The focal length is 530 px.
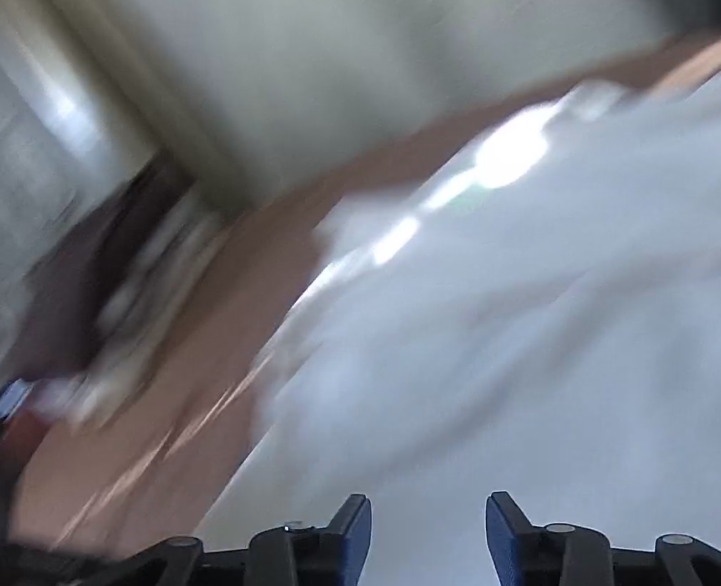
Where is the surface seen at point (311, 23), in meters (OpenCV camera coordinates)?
(-0.103, -0.512, 0.920)

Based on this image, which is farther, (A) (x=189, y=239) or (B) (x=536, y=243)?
(A) (x=189, y=239)

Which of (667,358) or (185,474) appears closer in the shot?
(667,358)

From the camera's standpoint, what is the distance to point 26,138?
1.169 m

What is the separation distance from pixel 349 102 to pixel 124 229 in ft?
1.672

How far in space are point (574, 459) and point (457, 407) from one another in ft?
0.242

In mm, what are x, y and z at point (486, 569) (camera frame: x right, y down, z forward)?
(49, 109, 188)

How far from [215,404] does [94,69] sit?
4.062 feet

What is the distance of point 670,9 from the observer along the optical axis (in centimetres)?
78.1

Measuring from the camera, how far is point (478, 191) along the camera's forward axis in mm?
419

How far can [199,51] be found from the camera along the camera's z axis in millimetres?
1409

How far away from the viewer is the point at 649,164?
1.054ft

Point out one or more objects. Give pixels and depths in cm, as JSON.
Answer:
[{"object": "brown sheet", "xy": [163, 449], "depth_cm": 45.0}]

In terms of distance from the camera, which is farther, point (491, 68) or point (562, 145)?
point (491, 68)

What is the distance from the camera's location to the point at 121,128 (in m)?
1.277

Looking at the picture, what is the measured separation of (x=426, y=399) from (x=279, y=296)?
0.298 meters

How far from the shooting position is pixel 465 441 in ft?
0.810

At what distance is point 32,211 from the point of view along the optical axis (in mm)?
1156
